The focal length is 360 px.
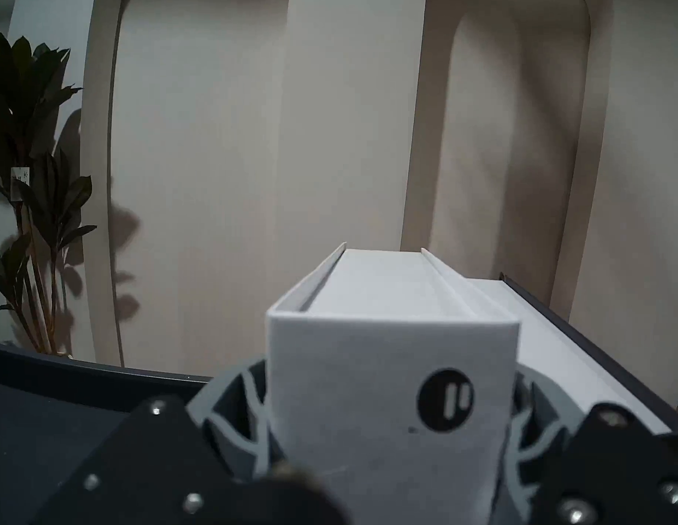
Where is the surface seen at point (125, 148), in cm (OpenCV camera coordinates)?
(-93.9, -48.9, 153.9)

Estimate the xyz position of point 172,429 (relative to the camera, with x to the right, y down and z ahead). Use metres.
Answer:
(-0.035, 0.034, 0.073)

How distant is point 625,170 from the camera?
4.147ft

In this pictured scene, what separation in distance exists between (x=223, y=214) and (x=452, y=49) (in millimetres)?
1199

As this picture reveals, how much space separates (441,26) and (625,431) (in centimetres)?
168.3

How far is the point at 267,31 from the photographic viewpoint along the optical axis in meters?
1.391

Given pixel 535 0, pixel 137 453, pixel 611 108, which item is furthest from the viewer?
pixel 535 0

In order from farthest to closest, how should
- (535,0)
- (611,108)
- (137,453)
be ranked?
(535,0), (611,108), (137,453)

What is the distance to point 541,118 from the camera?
1420mm

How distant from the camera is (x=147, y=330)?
1741mm

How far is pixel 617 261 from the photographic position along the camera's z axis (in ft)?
4.451

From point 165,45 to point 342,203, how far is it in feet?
3.327

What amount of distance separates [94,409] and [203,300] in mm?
1343

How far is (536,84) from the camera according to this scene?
1388 millimetres

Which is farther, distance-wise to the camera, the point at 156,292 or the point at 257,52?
the point at 156,292

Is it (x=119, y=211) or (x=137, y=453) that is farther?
(x=119, y=211)

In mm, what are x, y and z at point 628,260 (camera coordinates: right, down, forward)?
(1252, 0, 1352)

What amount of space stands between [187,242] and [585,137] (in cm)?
180.7

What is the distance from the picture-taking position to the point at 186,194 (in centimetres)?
157.2

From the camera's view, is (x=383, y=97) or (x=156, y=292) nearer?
(x=383, y=97)

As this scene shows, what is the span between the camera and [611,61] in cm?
116.6

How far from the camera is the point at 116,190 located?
1585 millimetres

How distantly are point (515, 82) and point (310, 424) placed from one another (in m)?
1.721
